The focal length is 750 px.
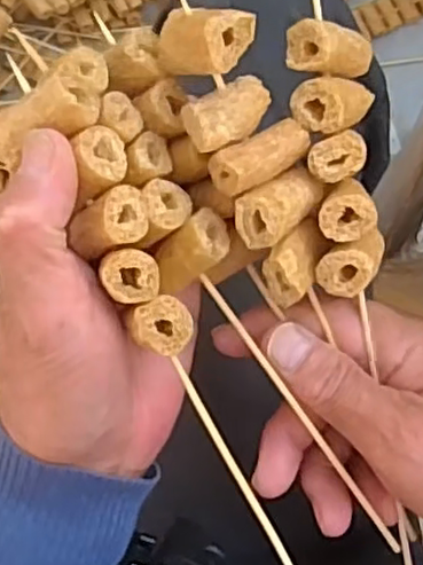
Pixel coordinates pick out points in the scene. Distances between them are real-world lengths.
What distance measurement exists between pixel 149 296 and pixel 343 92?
9.8 cm

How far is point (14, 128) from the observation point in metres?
0.251

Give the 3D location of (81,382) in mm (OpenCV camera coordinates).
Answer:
(-42, 32, 249)

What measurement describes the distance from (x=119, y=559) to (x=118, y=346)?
9.3cm

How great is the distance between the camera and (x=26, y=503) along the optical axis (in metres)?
0.265

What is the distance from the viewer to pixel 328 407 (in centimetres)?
27.5

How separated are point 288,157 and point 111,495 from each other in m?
0.137

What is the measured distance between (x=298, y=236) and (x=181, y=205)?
0.043 meters

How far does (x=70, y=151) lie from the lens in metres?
0.241

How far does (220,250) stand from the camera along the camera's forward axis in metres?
0.263

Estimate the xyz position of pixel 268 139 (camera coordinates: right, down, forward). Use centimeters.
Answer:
(2.0, -4.9, 25.2)

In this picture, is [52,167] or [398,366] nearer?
[52,167]

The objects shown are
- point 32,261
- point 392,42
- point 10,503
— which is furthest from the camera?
point 392,42

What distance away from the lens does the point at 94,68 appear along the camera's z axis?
26.0 cm

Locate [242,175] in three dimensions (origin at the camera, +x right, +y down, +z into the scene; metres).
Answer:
(0.010, -0.035, 0.243)

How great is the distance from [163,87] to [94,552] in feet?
0.549

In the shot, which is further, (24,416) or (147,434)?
(147,434)

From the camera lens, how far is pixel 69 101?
9.46 inches

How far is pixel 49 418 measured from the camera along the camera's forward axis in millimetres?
252

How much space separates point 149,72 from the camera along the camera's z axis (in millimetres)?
261

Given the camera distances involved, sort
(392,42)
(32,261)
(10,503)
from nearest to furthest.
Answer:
1. (32,261)
2. (10,503)
3. (392,42)

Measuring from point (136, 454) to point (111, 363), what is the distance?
4.9cm

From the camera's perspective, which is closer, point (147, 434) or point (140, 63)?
point (140, 63)
